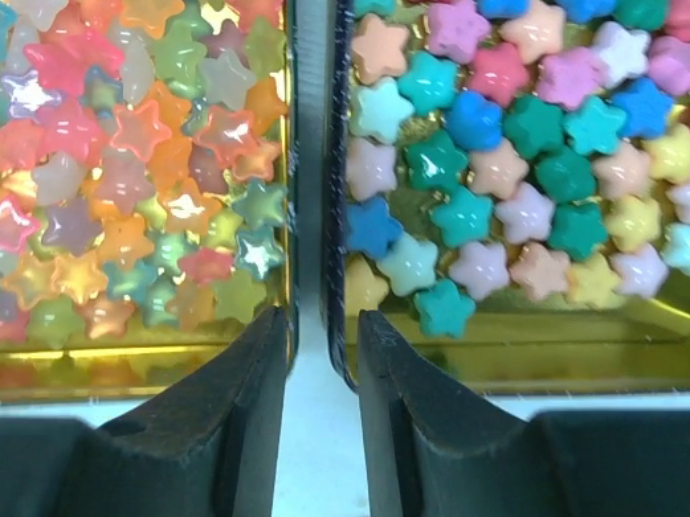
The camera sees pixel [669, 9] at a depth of 21.4 cm.
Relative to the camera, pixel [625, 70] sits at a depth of 21.5 cm.
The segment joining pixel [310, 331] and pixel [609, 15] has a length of 16.8 cm.
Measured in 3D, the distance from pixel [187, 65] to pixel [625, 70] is 16.1 cm.
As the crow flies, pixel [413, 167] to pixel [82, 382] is 14.0 cm.
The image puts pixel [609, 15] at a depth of 21.5 cm.
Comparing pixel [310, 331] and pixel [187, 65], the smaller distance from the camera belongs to pixel [187, 65].
